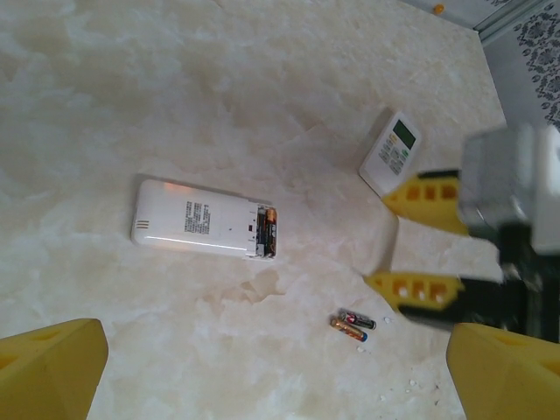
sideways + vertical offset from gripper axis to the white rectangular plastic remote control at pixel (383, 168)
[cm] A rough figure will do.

Shift 13 centimetres to the right and 6 centimetres down.

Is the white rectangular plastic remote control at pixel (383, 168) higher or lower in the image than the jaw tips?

The white rectangular plastic remote control at pixel (383, 168) is higher in the image.

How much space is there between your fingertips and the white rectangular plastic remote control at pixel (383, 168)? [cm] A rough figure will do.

My estimate: 36 centimetres.

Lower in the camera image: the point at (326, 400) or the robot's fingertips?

The point at (326, 400) is lower in the camera image.

